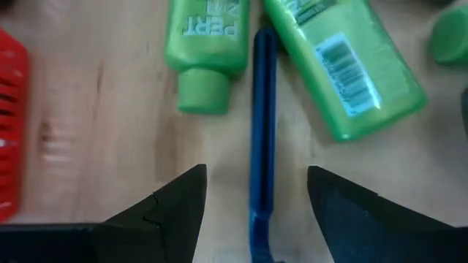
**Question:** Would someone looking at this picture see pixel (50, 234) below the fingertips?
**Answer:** Yes.

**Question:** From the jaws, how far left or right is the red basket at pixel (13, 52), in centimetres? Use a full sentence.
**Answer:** The TCP must translate sideways to align with the red basket at pixel (13, 52), by 12.0 cm left.

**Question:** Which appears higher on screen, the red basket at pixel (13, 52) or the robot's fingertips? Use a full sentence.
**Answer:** The red basket at pixel (13, 52) is higher in the picture.

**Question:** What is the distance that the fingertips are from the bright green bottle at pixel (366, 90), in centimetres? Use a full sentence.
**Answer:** Distance from the claw tips to the bright green bottle at pixel (366, 90) is estimated at 5.7 cm.

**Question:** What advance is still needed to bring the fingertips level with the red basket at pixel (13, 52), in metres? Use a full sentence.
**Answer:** Counting only the direction the gripper points, the red basket at pixel (13, 52) is ahead of the jaw tips by 0.026 m.

